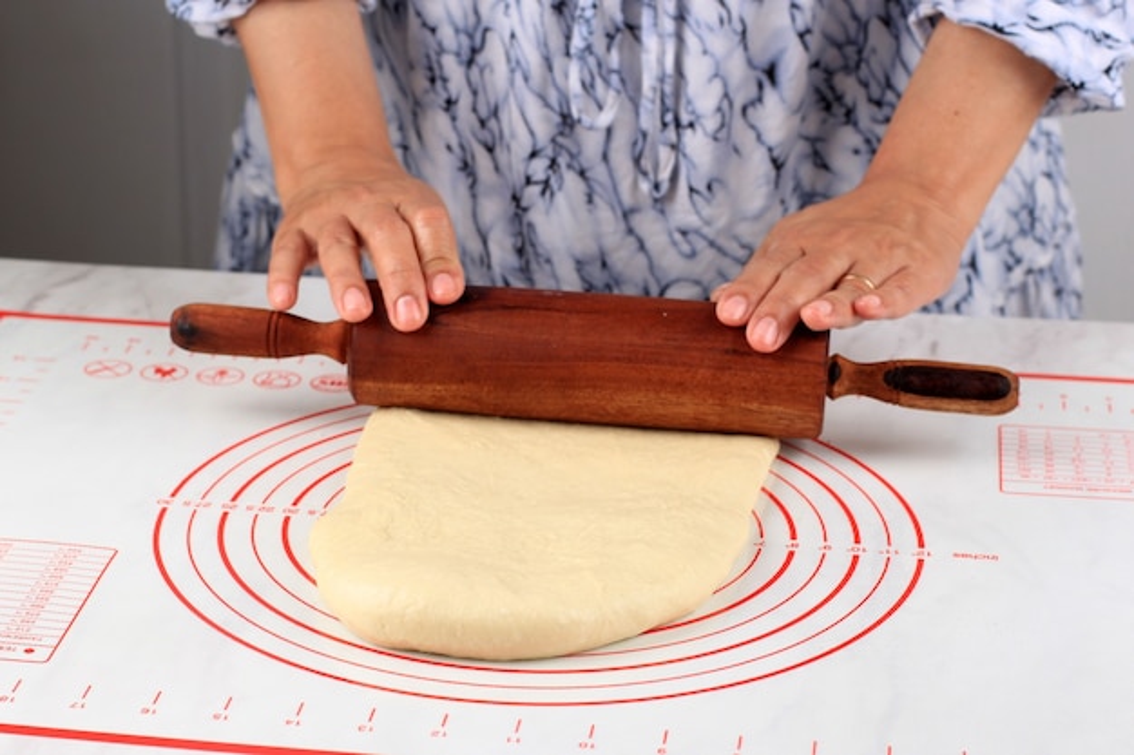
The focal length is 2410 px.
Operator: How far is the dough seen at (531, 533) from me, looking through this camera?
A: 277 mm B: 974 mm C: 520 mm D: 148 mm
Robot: B: 974 mm
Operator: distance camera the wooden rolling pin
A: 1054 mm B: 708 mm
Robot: A: 1054 mm
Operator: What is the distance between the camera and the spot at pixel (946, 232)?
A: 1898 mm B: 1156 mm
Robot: B: 1156 mm
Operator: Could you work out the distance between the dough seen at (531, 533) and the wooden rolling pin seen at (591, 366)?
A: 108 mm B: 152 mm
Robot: A: 108 mm
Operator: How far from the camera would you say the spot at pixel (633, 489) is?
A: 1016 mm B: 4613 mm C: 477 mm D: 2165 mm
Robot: A: 1016 mm
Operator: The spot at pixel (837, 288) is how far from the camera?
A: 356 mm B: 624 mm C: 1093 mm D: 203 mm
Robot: C: 1093 mm
